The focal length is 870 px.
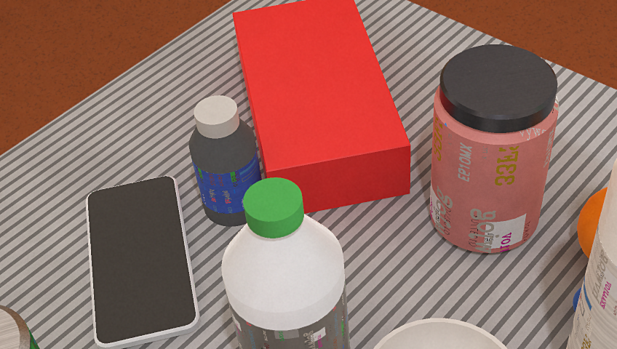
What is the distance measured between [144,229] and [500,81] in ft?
0.92

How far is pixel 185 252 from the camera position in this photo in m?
0.62

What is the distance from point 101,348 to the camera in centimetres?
57.8

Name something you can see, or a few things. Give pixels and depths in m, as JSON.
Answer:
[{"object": "bottle", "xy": [223, 159], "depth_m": 0.600}, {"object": "box", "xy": [321, 103], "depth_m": 0.658}, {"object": "jar", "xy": [492, 146], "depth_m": 0.532}]

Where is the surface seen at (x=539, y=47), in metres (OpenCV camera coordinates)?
(0.555, -0.305, 2.080)

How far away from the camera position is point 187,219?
657 mm

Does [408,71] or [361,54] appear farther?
[408,71]

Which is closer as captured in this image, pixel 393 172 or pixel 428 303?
pixel 428 303

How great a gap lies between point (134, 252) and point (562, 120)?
1.165ft

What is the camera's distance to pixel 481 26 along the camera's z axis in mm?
2153

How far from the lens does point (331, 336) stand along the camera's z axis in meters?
0.48

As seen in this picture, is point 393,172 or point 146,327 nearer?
point 146,327

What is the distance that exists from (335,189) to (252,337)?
186mm

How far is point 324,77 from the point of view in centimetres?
67.9

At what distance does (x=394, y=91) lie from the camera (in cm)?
74.1

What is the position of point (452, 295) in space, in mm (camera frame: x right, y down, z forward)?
(98, 83, 591)

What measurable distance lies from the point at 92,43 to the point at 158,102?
1553 mm

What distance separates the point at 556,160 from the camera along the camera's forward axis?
2.203 ft
